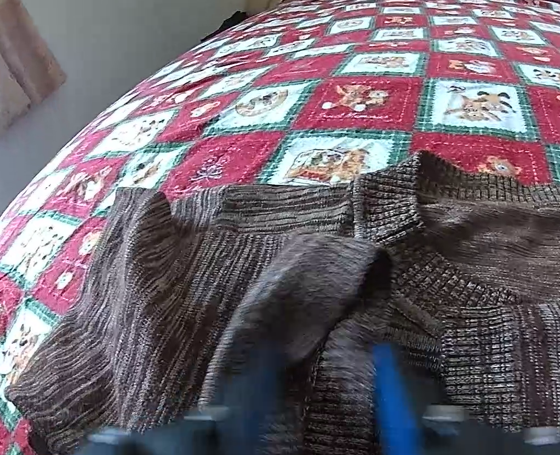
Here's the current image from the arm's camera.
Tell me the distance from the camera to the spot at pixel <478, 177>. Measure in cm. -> 16.1
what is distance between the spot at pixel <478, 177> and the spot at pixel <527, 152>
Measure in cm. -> 5.2
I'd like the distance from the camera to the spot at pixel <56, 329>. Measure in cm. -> 16.4
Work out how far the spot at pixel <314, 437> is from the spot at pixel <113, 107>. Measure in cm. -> 71.6
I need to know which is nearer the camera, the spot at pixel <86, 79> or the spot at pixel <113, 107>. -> spot at pixel <113, 107>
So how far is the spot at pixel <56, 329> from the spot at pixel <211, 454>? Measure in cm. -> 15.8
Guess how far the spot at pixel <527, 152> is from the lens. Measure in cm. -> 16.8
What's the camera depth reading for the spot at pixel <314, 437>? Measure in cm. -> 9.2
